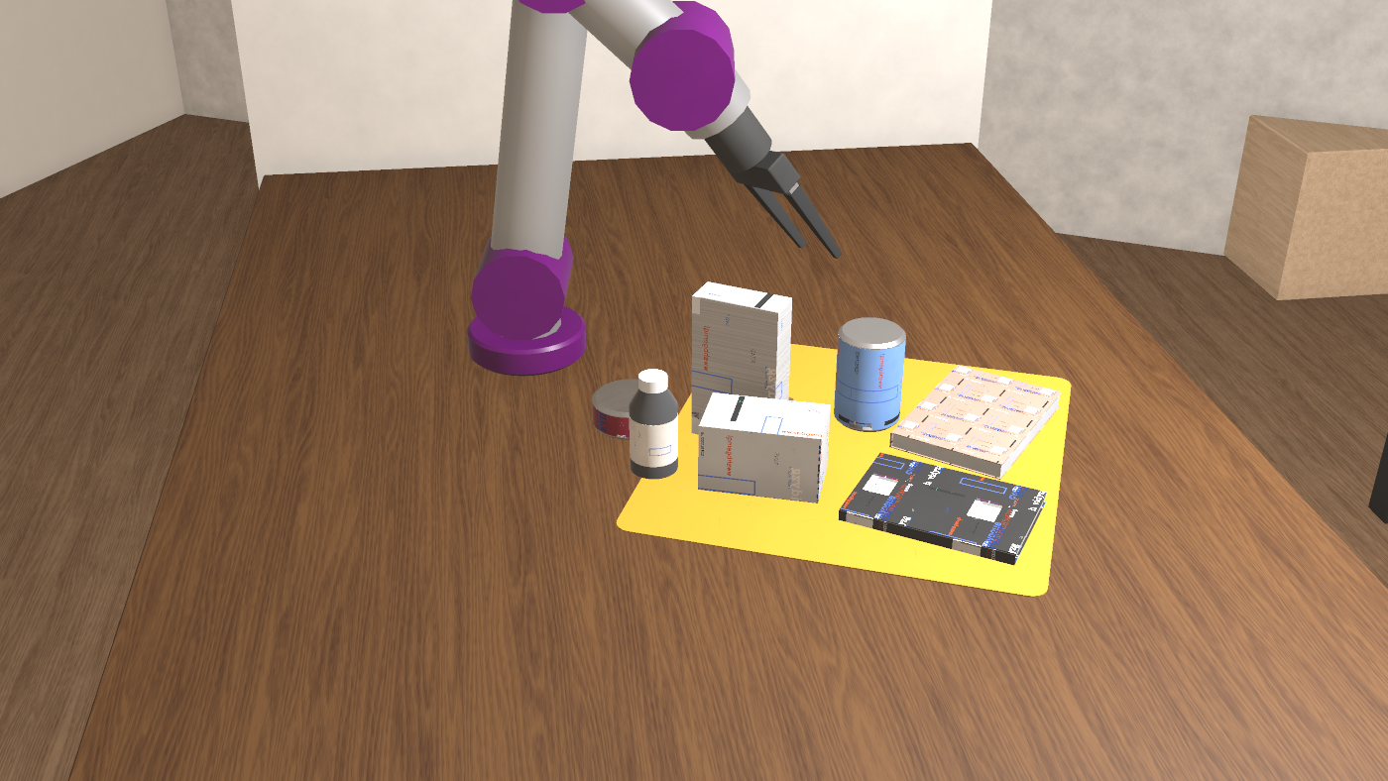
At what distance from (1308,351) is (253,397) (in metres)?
2.582

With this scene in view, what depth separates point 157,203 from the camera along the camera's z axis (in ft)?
13.822

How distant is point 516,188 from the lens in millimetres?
1676

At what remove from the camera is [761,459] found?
4.920ft

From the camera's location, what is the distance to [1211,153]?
379.7 cm

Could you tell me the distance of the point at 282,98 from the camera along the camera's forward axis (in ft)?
7.551

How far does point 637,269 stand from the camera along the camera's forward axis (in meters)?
2.034

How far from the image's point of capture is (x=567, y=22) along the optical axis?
5.206ft

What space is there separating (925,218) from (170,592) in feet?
4.115

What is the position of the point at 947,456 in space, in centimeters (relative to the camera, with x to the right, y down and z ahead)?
(27.1, 7.1, 157.8)

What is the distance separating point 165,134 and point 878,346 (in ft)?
12.371

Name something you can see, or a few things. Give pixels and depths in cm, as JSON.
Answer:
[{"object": "bottle", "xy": [653, 427], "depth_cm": 152.1}, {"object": "can", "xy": [869, 374], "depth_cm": 160.0}]

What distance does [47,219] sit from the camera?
410.5 centimetres

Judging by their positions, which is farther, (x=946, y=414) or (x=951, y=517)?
(x=946, y=414)

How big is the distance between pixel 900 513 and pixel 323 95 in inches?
50.76

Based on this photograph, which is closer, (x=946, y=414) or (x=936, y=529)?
(x=936, y=529)

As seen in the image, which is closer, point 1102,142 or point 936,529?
point 936,529

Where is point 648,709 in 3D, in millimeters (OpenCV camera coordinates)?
(-38, 267, 1236)
